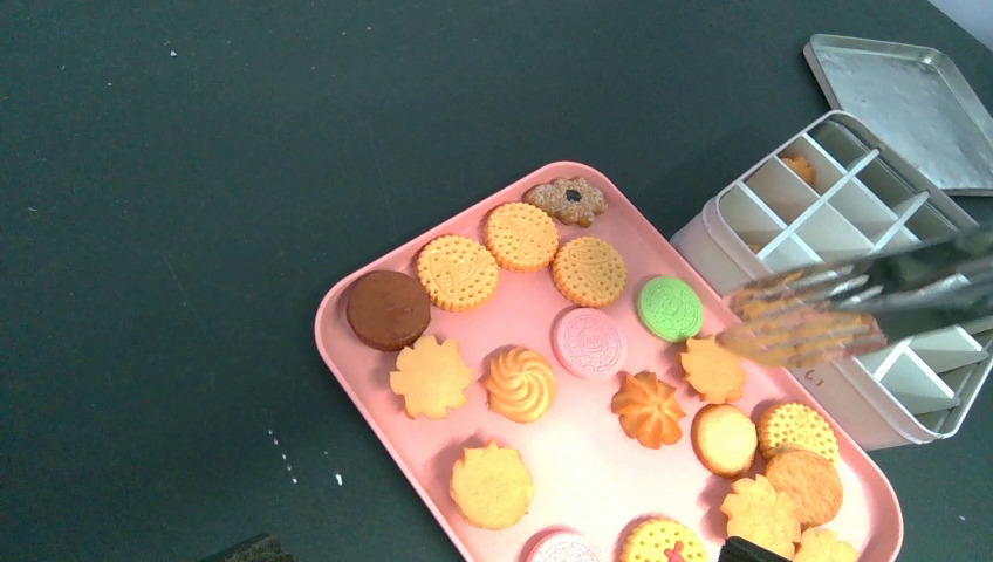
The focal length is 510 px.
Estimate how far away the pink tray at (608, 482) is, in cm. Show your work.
True size ~ 20.0 cm
Edge pixels: (447, 222), (653, 514)
Apparent size = sqrt((653 - 447)**2 + (514 - 222)**2) = 357 px
Depth = focal length * true size / apparent size = 510 * 20.0 / 357 = 28.6 cm
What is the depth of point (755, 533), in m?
0.262
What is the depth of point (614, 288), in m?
0.315
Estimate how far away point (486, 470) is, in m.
0.246
